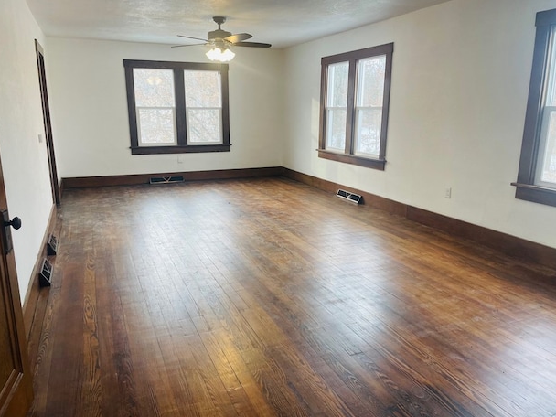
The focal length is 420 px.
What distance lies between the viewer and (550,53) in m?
3.78

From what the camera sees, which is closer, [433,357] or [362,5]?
[433,357]

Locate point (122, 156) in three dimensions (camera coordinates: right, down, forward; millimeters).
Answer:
(-2898, -960, 7868)

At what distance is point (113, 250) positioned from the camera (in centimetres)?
430

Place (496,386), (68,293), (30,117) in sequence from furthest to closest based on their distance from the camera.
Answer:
(30,117) > (68,293) > (496,386)

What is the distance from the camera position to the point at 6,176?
2704 mm

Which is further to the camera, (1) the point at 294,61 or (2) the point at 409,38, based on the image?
(1) the point at 294,61

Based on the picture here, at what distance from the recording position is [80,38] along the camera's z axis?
716 centimetres

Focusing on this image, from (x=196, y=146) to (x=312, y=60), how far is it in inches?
107

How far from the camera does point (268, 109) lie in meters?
8.81

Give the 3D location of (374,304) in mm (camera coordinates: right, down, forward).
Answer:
(713, 713, 3141)

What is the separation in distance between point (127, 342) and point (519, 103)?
3.97 m

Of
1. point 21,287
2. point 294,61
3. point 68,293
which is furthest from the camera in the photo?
point 294,61

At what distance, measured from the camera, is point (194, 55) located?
313 inches

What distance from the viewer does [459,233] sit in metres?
4.82

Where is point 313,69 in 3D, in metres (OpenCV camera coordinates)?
(0.63, -2.49, 7.60)

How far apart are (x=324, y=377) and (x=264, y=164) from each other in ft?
23.0

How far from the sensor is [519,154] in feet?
13.4

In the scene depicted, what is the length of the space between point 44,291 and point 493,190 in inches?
169

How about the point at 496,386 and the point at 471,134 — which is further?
the point at 471,134

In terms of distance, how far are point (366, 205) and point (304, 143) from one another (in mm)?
2278

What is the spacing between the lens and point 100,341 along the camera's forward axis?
2.61m

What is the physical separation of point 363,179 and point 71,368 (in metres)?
4.99
